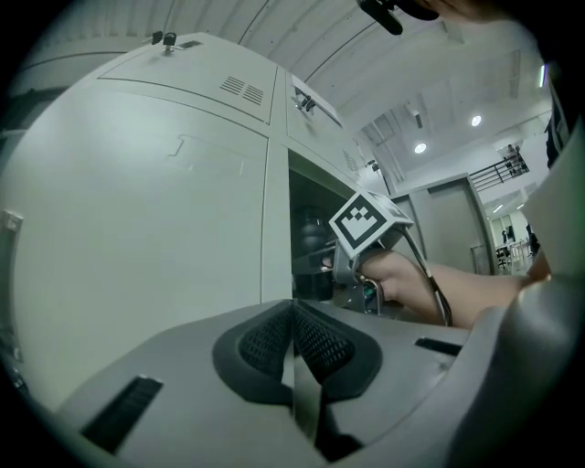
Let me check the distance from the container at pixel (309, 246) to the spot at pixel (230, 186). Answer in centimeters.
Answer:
18.3 cm
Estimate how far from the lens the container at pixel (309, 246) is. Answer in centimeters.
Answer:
25.7 cm
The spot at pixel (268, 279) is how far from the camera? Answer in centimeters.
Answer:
10.8 cm
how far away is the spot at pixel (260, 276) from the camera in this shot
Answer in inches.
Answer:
4.1 in
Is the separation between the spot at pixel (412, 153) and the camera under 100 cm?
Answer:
no
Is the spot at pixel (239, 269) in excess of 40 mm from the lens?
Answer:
yes
